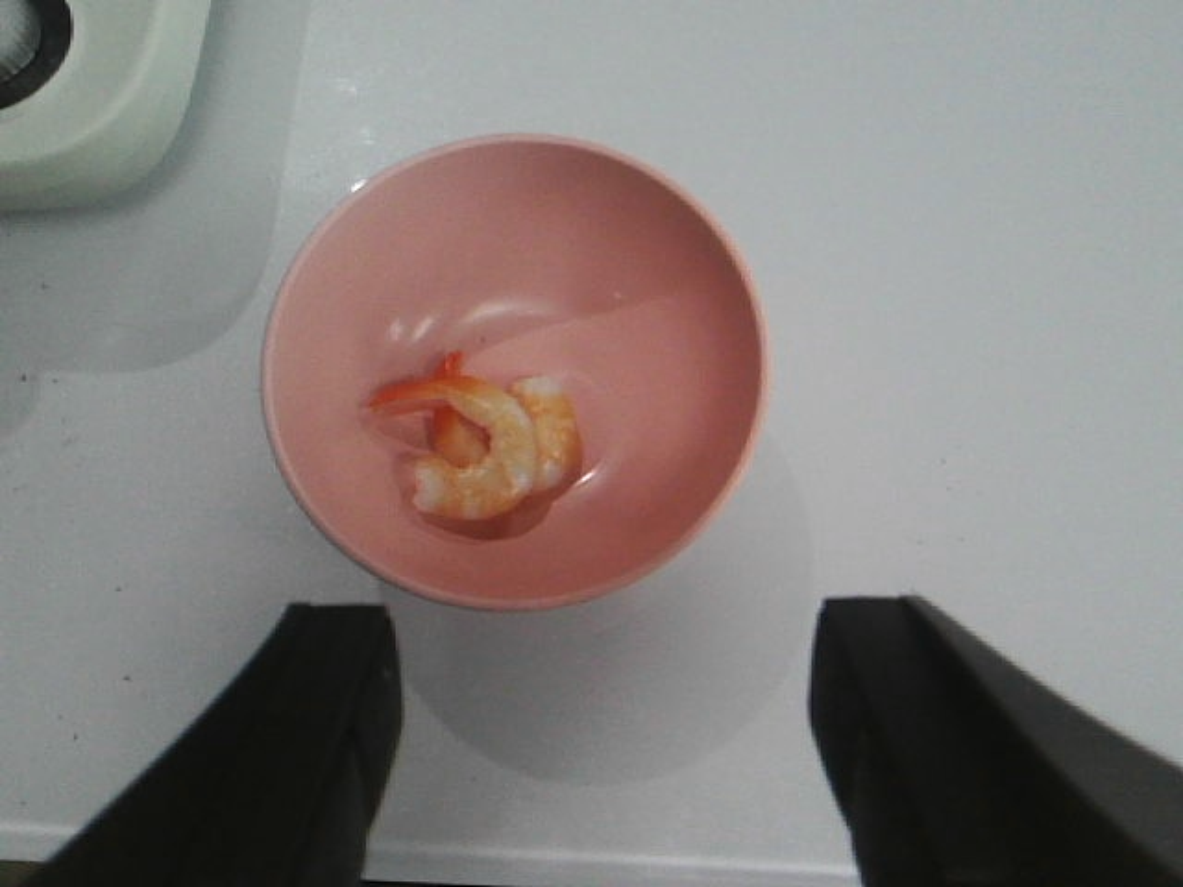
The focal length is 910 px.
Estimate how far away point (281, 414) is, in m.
0.241
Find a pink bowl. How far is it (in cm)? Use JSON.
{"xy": [536, 254], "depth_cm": 29.4}
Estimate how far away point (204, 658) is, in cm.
27.9
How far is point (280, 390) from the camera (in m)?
0.243
